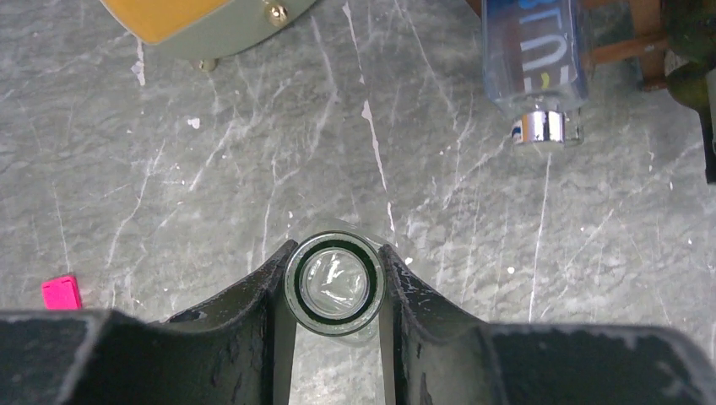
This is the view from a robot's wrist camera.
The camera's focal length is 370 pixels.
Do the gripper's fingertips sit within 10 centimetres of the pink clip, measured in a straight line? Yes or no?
no

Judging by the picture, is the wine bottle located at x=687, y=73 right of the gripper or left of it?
right

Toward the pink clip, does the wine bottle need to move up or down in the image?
down

